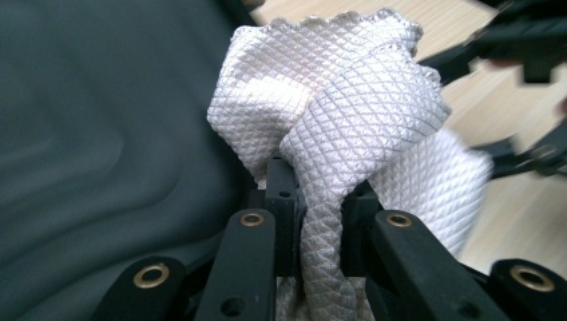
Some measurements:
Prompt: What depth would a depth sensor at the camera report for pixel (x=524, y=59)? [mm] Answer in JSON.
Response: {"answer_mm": 173}

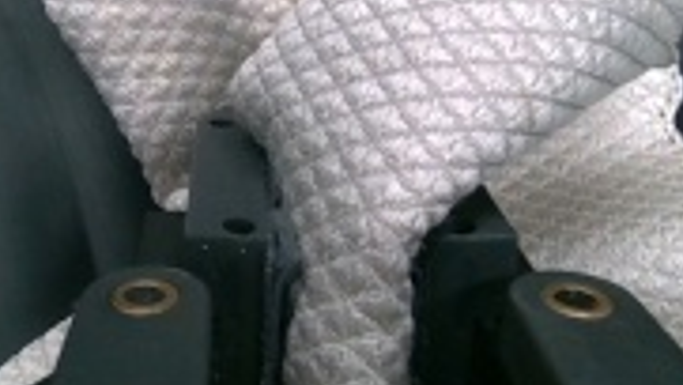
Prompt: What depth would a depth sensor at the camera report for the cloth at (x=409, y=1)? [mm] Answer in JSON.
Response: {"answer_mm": 86}

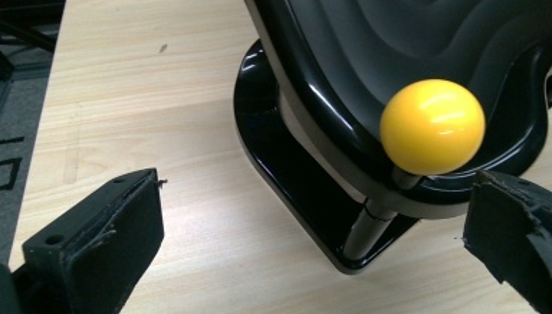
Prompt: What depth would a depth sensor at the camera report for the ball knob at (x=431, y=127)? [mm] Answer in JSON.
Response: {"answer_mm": 92}

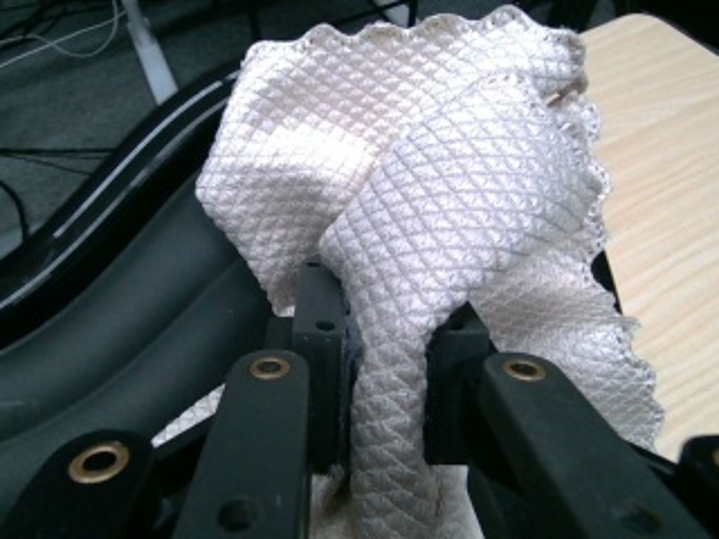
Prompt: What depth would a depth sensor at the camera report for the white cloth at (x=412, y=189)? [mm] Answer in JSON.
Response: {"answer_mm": 89}

